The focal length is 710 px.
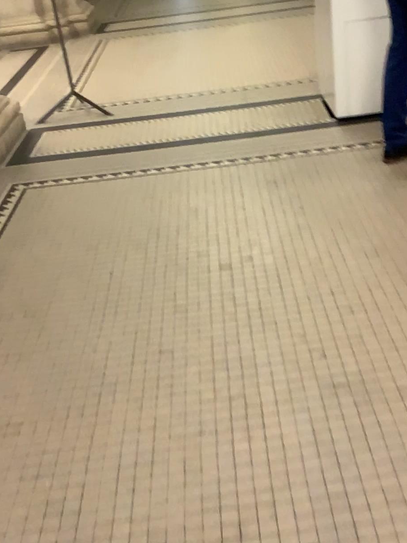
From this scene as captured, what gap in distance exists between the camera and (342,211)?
313cm

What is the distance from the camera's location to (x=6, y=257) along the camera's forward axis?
3.13 m

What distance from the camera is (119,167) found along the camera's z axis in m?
3.94

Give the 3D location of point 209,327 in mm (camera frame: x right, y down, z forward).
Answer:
(21, 192, 2482)

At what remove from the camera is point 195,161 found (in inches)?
154

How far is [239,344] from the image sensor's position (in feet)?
7.80

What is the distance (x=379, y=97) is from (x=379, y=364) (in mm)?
2169

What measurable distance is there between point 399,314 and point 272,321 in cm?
43

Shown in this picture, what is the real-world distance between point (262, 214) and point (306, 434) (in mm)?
1422

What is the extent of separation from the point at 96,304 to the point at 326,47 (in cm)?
226

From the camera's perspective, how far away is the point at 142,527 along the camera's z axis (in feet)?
5.81

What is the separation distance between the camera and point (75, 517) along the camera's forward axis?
1.83 m

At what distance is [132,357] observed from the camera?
7.81ft

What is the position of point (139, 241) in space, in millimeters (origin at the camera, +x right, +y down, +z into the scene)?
(-280, -134, 3125)

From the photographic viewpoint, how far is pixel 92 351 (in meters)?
2.44

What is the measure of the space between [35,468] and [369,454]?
2.91 ft

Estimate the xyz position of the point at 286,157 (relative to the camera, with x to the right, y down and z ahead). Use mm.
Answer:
(446, -613, 3793)
